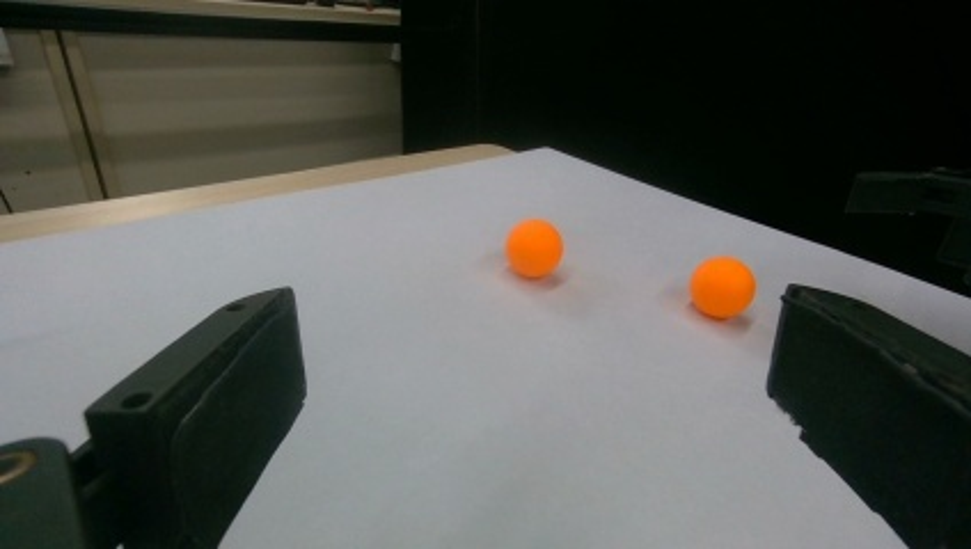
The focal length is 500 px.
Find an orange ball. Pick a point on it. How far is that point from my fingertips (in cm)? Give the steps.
Where the fingertips would meet: at (528, 307), depth ≈ 11.4 cm
Orange ball: at (722, 280), depth ≈ 31.3 cm
Ahead = object depth - fingertip depth = 31.3 - 11.4 = 19.9 cm
Right of the fingertips ≈ 14.0 cm
Down from the fingertips ≈ -0.4 cm
Distance = sqrt(ahead^2 + right^2 + down^2) = sqrt(19.9^2 + 14.0^2 + (-0.4)^2) = 24.3 cm
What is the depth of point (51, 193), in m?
1.192
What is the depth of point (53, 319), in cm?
25.6
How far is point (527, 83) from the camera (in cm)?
126.4
